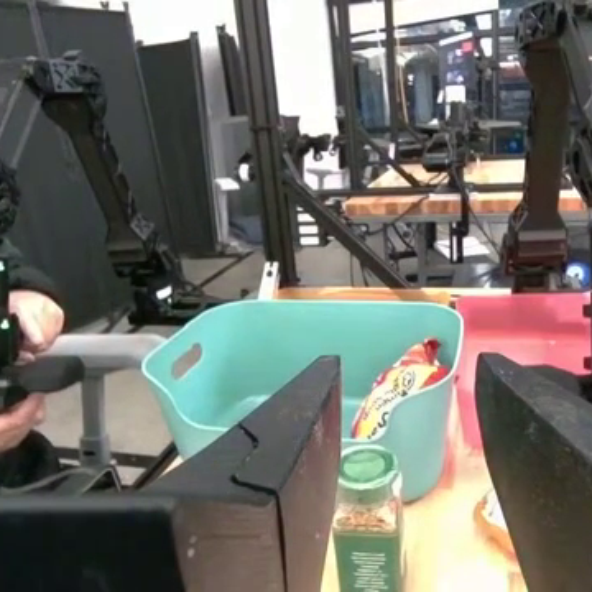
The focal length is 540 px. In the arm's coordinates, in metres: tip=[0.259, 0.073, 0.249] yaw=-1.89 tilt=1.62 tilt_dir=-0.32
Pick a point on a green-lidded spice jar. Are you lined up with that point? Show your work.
Green-lidded spice jar: at (365, 525)
Where the gripper would land if lowered straight down: below the picture
Offset right in the picture ≈ -0.032 m
Offset up in the picture ≈ 0.167 m
Picture right, in the arm's axes = (cos(yaw), sin(yaw)) = (cos(-1.89), sin(-1.89)) = (-0.314, -0.949)
Picture up, in the arm's axes = (-sin(yaw), cos(yaw)) = (0.949, -0.314)
Move = offset right × picture right + offset up × picture up = -0.032 × (-0.314, -0.949) + 0.167 × (0.949, -0.314) = (0.169, -0.022) m
Target = tip + move = (0.259, 0.073) + (0.169, -0.022) = (0.428, 0.051) m
Distance to move = √(0.169² + (-0.022)²) = 0.170 m
Lined up (within 0.02 m)? 0.170 ≥ 0.02, so no
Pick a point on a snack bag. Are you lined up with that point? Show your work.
Snack bag: at (416, 372)
Where the gripper would land if lowered straight down: below the picture
Offset right in the picture ≈ 0.012 m
Offset up in the picture ≈ 0.320 m
Picture right, in the arm's axes = (cos(yaw), sin(yaw)) = (cos(-1.89), sin(-1.89)) = (-0.314, -0.949)
Picture up, in the arm's axes = (-sin(yaw), cos(yaw)) = (0.949, -0.314)
Move = offset right × picture right + offset up × picture up = 0.012 × (-0.314, -0.949) + 0.320 × (0.949, -0.314) = (0.300, -0.112) m
Target = tip + move = (0.259, 0.073) + (0.300, -0.112) = (0.559, -0.039) m
Distance to move = √(0.300² + (-0.112)²) = 0.320 m
Lined up (within 0.02 m)? 0.320 ≥ 0.02, so no
